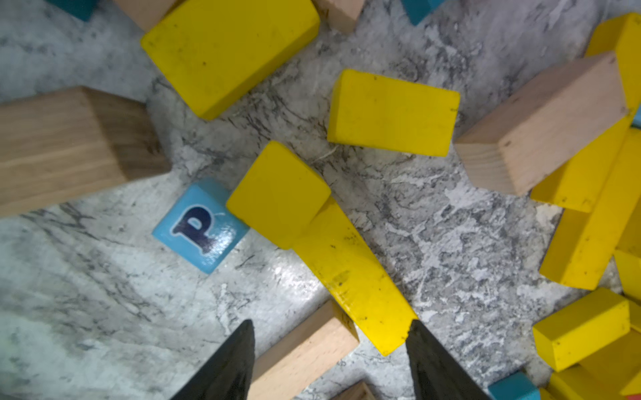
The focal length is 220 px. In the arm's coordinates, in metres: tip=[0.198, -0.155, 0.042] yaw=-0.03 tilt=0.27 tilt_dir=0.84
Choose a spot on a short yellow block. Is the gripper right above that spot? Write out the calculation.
Short yellow block: pixel (277, 193)
Spot straight below the gripper: (317, 281)
Gap right in the image: about -0.018 m
Gap up in the image: about 0.055 m
Image right, in the arm's axes = (cos(yaw), sin(yaw)) = (cos(-0.03), sin(-0.03)) = (1.000, -0.030)
Image up, in the arm's axes = (-sin(yaw), cos(yaw)) = (0.030, 1.000)
Move = gap right * image right + gap up * image up = -0.018 * (1.000, -0.030) + 0.055 * (0.030, 1.000) = (-0.016, 0.056) m
Goal = tip + move = (0.198, -0.155) + (-0.016, 0.056) = (0.182, -0.099) m
Distance to move = sqrt((-0.016)^2 + 0.056^2) = 0.058 m
Lined up (within 0.02 m)? 0.058 >= 0.02, so no
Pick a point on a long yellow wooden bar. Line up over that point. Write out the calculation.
Long yellow wooden bar: pixel (347, 277)
Spot straight below the gripper: (317, 281)
Gap right in the image: about 0.014 m
Gap up in the image: about 0.009 m
Image right, in the arm's axes = (cos(yaw), sin(yaw)) = (cos(-0.03), sin(-0.03)) = (1.000, -0.030)
Image up, in the arm's axes = (-sin(yaw), cos(yaw)) = (0.030, 1.000)
Move = gap right * image right + gap up * image up = 0.014 * (1.000, -0.030) + 0.009 * (0.030, 1.000) = (0.014, 0.009) m
Goal = tip + move = (0.198, -0.155) + (0.014, 0.009) = (0.212, -0.146) m
Distance to move = sqrt(0.014^2 + 0.009^2) = 0.017 m
Lined up already (within 0.02 m)? 0.017 < 0.02, so yes
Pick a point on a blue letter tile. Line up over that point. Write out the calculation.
Blue letter tile: pixel (201, 225)
Spot straight below the gripper: (317, 281)
Gap right in the image: about -0.049 m
Gap up in the image: about 0.042 m
Image right, in the arm's axes = (cos(yaw), sin(yaw)) = (cos(-0.03), sin(-0.03)) = (1.000, -0.030)
Image up, in the arm's axes = (-sin(yaw), cos(yaw)) = (0.030, 1.000)
Move = gap right * image right + gap up * image up = -0.049 * (1.000, -0.030) + 0.042 * (0.030, 1.000) = (-0.048, 0.043) m
Goal = tip + move = (0.198, -0.155) + (-0.048, 0.043) = (0.150, -0.112) m
Distance to move = sqrt((-0.048)^2 + 0.043^2) = 0.064 m
Lined up already (within 0.02 m)? 0.064 >= 0.02, so no
